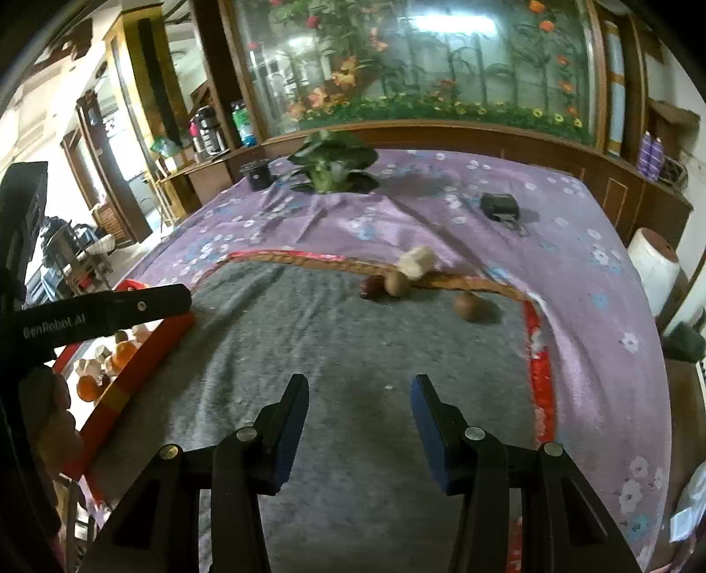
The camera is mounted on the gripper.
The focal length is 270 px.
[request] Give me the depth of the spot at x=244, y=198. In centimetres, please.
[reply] Around 54.1 centimetres
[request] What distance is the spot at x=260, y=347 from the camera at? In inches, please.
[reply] Around 9.3 inches
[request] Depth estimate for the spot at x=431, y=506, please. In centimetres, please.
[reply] Around 12.9 centimetres
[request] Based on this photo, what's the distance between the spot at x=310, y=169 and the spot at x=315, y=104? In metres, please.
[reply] Around 1.083 metres
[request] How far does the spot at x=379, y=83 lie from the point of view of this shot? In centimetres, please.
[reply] Around 97.1 centimetres
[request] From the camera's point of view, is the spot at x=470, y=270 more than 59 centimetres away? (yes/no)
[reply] No
